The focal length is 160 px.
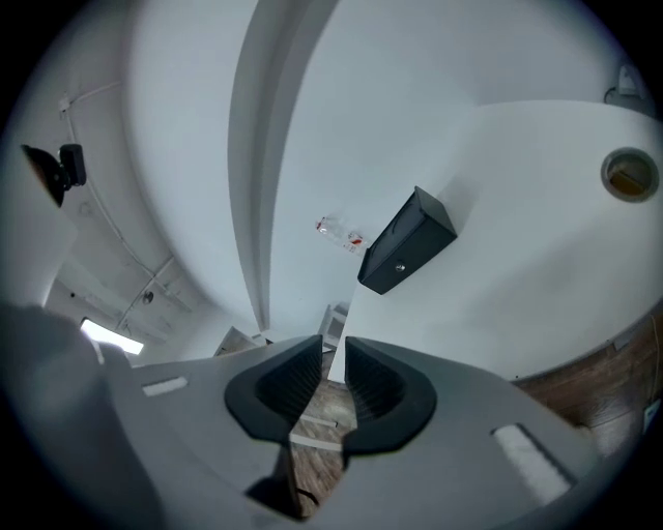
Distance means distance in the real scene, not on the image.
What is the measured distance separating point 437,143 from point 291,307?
68.46 inches

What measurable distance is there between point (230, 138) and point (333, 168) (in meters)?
0.411

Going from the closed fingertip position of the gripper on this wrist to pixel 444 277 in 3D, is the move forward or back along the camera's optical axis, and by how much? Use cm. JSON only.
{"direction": "forward", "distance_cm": 11.5}

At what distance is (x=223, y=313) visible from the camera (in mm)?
2943

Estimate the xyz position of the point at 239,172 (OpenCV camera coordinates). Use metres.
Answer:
(-0.419, -0.398, 0.578)

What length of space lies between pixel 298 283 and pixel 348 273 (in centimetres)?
46.6

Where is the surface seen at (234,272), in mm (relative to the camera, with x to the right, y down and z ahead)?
(-820, 90, 1163)

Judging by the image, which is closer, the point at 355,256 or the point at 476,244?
the point at 476,244

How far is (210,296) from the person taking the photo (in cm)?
239.8

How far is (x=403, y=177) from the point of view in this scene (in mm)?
500

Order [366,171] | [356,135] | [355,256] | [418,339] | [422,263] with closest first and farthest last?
[418,339] < [422,263] < [356,135] < [366,171] < [355,256]

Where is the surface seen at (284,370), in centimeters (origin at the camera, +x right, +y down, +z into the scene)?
(-2.5, 5.4, 6.7)

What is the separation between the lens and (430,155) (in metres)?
0.417

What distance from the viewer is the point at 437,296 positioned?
22.0cm

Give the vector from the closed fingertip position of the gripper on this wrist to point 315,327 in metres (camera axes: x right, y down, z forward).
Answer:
(-0.224, 0.760, 1.734)

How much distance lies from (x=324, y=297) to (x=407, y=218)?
104.5 cm

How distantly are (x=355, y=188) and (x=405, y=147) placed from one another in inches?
9.40

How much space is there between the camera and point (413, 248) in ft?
0.892

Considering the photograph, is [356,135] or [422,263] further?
[356,135]

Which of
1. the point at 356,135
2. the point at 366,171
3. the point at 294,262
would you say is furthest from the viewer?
the point at 294,262

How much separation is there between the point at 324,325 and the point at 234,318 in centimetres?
288.9

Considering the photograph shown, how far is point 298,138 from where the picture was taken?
50.3 centimetres

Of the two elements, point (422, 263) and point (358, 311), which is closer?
point (422, 263)

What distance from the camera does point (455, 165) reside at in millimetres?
312

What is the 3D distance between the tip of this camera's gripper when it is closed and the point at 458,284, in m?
0.204

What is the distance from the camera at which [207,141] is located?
1.426 feet

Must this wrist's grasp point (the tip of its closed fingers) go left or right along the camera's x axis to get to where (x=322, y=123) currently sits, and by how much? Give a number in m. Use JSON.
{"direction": "left", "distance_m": 0.034}
